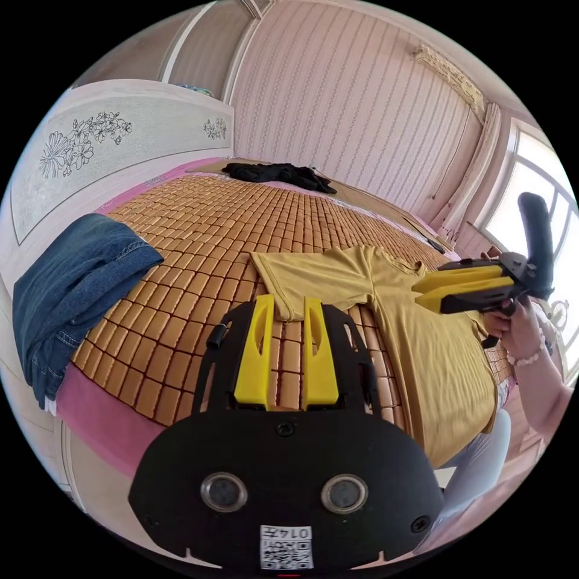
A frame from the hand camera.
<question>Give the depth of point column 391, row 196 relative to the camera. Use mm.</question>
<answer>1758mm</answer>
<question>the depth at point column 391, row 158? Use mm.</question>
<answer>1387mm</answer>
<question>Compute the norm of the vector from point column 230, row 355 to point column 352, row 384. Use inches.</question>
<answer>2.3in</answer>
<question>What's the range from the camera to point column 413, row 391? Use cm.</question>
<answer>19.8cm</answer>
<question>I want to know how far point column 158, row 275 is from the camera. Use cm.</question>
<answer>24.4cm</answer>
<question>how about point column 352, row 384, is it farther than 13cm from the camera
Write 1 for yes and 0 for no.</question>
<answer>0</answer>
